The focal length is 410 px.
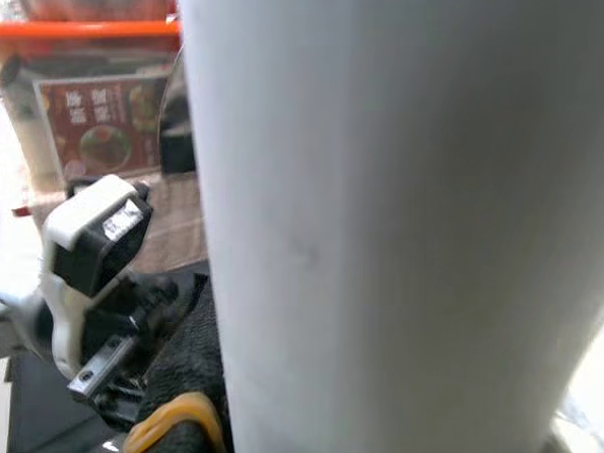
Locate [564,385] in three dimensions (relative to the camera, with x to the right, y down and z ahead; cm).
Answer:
(4.2, 2.5, 6.6)

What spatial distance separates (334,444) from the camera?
0.064m

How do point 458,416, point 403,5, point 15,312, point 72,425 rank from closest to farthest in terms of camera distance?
point 403,5
point 458,416
point 15,312
point 72,425

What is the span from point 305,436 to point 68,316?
0.559ft

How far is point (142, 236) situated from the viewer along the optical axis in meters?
0.193

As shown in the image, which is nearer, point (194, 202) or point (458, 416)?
point (458, 416)

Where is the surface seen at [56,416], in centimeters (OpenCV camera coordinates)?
(-19.3, 14.9, 32.3)

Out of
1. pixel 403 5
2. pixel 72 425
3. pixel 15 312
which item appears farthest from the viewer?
pixel 72 425

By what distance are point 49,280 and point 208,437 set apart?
0.153 meters

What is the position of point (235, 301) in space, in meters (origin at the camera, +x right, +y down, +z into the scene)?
(-0.010, 0.011, 0.063)

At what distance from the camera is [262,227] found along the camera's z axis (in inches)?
2.12

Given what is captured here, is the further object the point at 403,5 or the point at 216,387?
the point at 216,387

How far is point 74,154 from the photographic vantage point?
30.02 inches

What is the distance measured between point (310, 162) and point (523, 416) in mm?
51

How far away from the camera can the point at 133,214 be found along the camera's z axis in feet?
0.597

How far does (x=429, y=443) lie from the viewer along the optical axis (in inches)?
2.46

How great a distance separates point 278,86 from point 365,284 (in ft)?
0.084

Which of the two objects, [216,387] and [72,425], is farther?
[72,425]

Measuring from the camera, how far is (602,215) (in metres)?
0.049

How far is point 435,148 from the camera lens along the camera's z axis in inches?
1.72

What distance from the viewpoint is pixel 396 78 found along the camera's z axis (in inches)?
1.65

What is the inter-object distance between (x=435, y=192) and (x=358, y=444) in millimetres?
42

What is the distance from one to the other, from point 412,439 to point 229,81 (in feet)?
0.186
